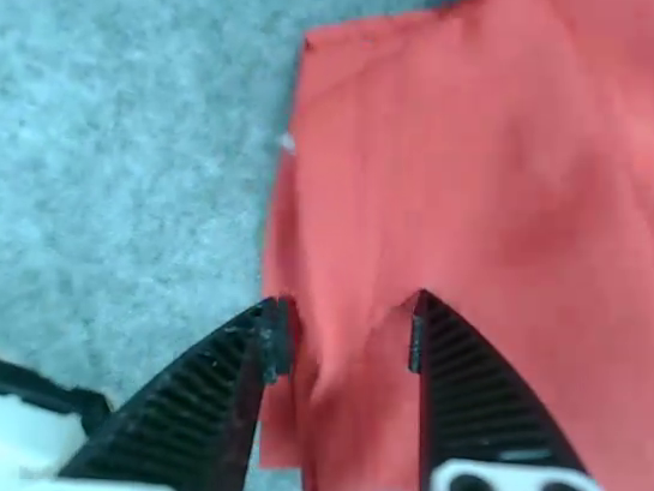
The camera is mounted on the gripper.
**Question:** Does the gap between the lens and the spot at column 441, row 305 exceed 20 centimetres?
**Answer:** No.

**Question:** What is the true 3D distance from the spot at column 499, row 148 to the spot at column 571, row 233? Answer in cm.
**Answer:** 2.6 centimetres.

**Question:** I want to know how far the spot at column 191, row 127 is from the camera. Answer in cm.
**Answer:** 11.1 centimetres.

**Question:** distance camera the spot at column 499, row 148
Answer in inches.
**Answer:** 4.5 inches.

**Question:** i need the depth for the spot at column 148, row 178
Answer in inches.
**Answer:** 4.5 inches.

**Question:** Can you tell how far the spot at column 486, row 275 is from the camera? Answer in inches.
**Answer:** 4.9 inches.

